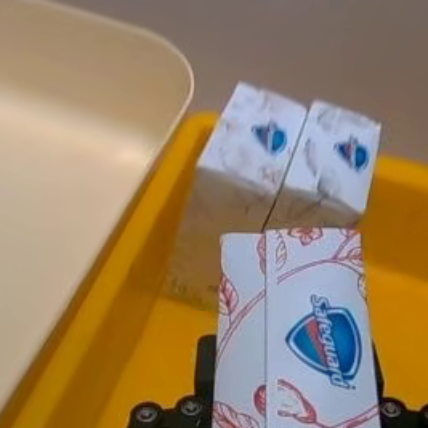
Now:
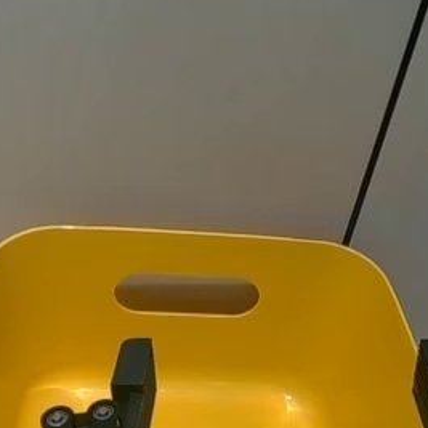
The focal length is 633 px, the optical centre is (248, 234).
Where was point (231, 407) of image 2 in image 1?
out of view
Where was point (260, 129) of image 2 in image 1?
out of view
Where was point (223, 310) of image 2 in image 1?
out of view
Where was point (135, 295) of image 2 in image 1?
out of view
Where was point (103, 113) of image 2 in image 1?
out of view
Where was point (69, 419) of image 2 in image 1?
on the gripper
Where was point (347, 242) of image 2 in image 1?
out of view
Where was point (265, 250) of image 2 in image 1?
out of view
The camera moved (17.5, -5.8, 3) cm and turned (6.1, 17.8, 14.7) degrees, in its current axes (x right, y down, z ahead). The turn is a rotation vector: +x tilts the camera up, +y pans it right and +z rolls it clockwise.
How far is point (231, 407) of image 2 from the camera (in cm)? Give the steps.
In image 1: out of view, so can't triangulate
Depth by eye: about 39.2 cm
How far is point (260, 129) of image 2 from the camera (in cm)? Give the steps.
In image 1: out of view, so can't triangulate
Depth by eye: about 30.4 cm
